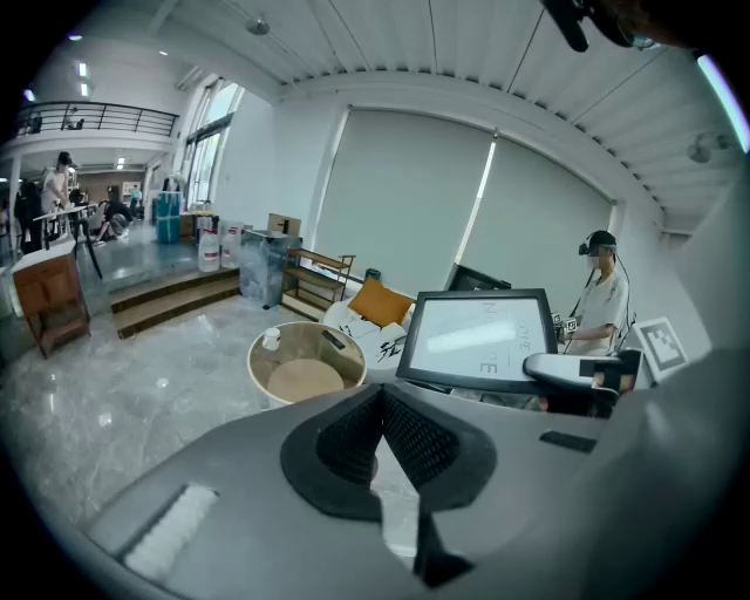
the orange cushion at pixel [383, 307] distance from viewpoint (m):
1.73
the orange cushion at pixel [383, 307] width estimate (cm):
50
